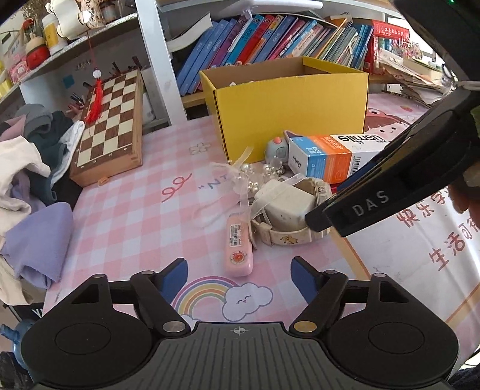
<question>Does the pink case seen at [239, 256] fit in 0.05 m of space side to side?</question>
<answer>yes</answer>
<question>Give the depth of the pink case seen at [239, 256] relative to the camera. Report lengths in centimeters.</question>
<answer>around 19.0 cm</answer>
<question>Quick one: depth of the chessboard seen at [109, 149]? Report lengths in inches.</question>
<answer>around 13.3 in</answer>
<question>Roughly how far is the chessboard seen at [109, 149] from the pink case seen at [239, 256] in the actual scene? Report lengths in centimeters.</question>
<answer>around 31.1 cm</answer>
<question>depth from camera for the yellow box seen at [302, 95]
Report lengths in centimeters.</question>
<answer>around 26.2 cm</answer>
